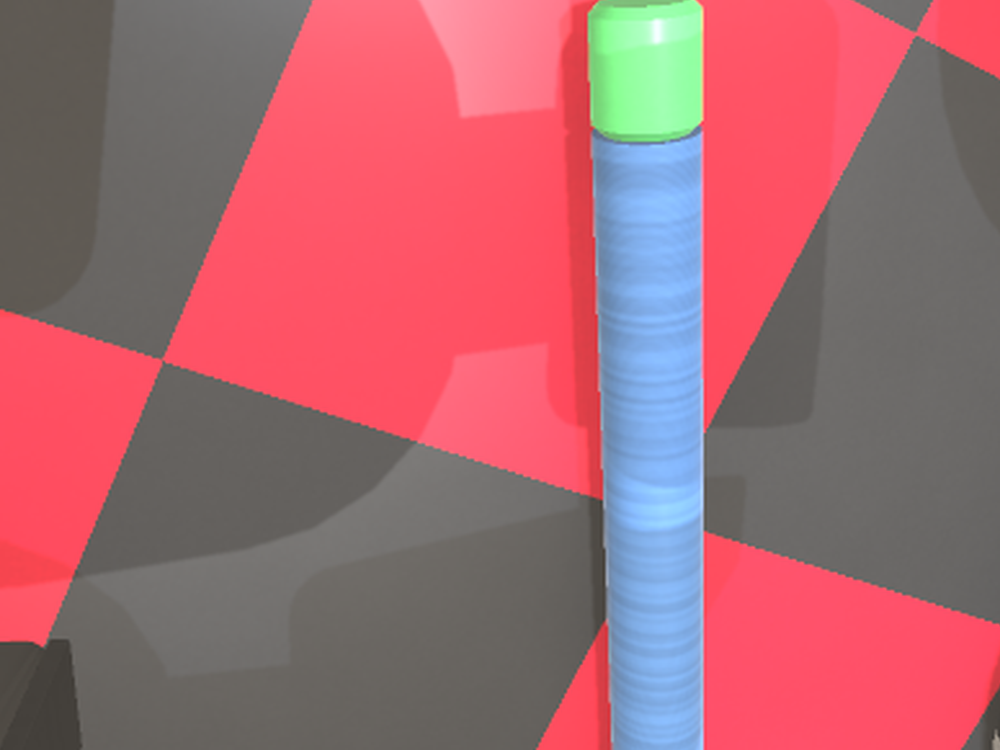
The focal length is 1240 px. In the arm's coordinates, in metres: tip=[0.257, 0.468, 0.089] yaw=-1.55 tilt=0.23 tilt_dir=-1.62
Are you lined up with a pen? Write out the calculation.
Pen: at (653, 421)
Going straight down, the gripper lands at: (437, 482)
Error right in the image ≈ 0.020 m
Error up in the image ≈ 0.009 m
Image right, in the arm's axes = (cos(yaw), sin(yaw)) = (cos(-1.55), sin(-1.55)) = (0.021, -1.000)
Image up, in the arm's axes = (-sin(yaw), cos(yaw)) = (1.000, 0.021)
Move = error right * image right + error up * image up = 0.020 * (0.021, -1.000) + 0.009 * (1.000, 0.021) = (0.009, -0.020) m
New position = tip + move = (0.257, 0.468) + (0.009, -0.020) = (0.266, 0.448) m
Length of the move = sqrt(0.009^2 + (-0.020)^2) = 0.022 m
Lined up (within 0.02 m)? 0.022 >= 0.02, so no
